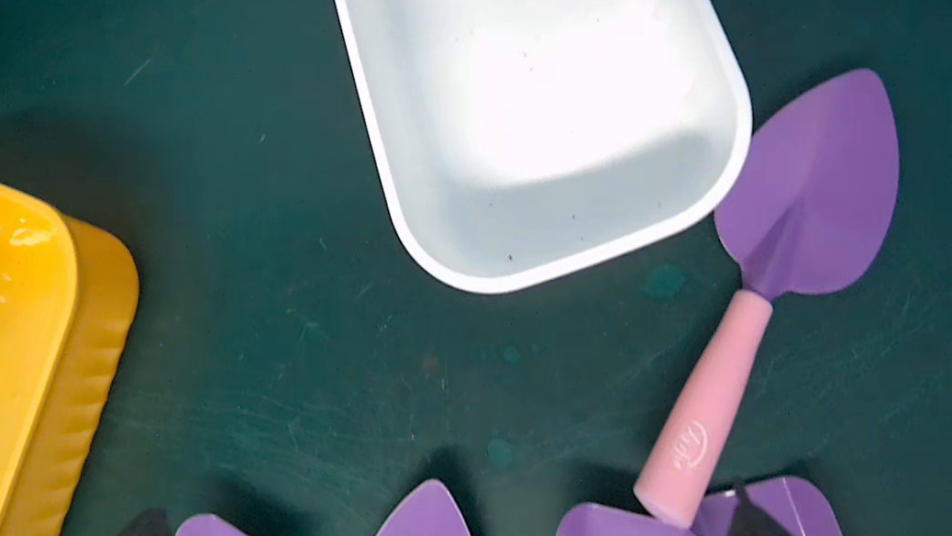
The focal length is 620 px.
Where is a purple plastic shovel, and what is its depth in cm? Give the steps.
Position in the image: (802, 220)
Edges: (651, 513), (876, 74)
Apparent span = sqrt((876 - 651)^2 + (513 - 74)^2) = 493 px
Physical span ≈ 21.5 cm
Distance = focal length * physical span / apparent span = 620 * 21.5 / 493 = 27.0 cm
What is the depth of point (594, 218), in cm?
32.2
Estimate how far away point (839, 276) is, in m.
0.288
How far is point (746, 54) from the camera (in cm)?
32.4
